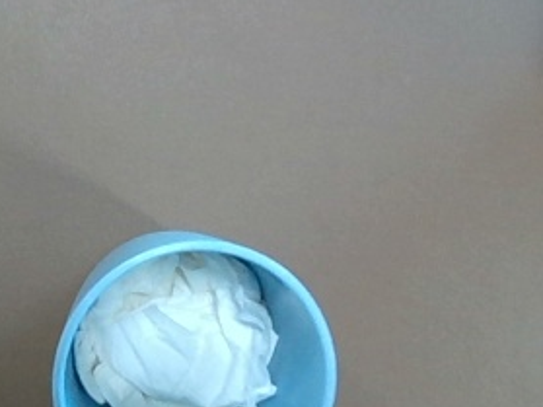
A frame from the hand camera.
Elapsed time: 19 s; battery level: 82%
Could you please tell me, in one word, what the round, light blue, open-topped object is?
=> Cup
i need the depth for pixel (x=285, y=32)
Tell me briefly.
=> About 31.5 centimetres.
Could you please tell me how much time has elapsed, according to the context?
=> 19 seconds
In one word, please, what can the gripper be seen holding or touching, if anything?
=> Nothing
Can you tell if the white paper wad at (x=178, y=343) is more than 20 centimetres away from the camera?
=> Yes.
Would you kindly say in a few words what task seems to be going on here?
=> Unclear, perhaps filling or emptying a cup
